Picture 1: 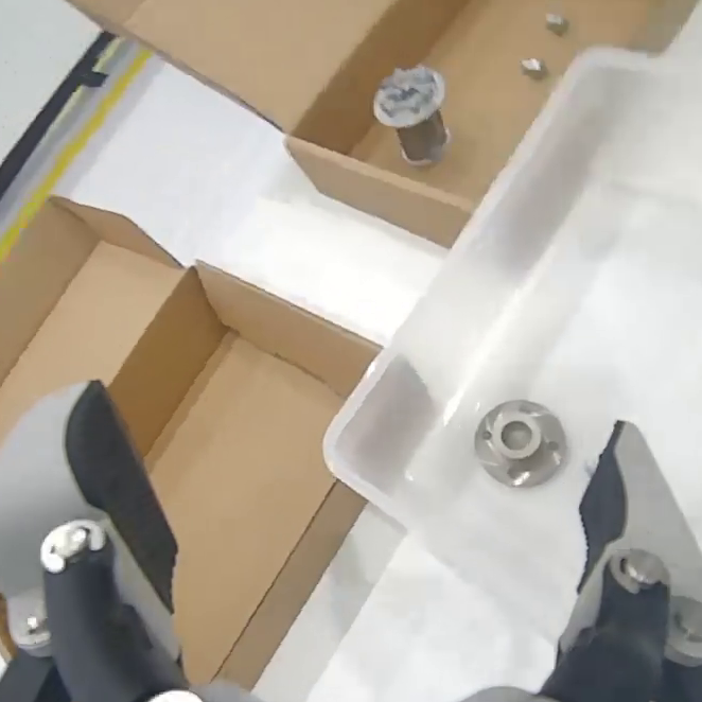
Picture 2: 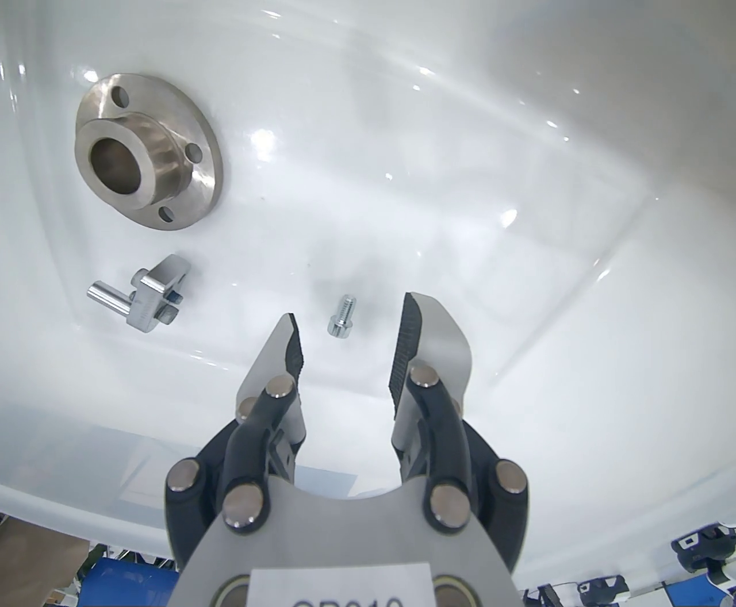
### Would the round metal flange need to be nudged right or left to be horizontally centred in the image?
right

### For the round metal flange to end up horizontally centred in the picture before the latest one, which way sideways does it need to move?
left

